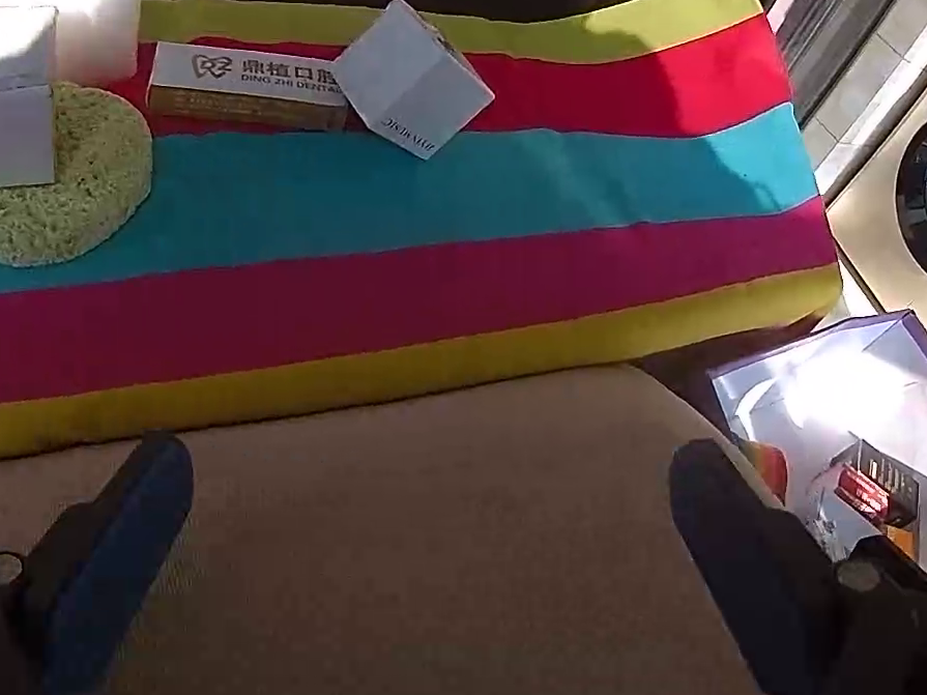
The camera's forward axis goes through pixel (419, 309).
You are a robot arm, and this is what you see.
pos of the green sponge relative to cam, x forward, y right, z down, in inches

(6.5, -4.4, -0.8)

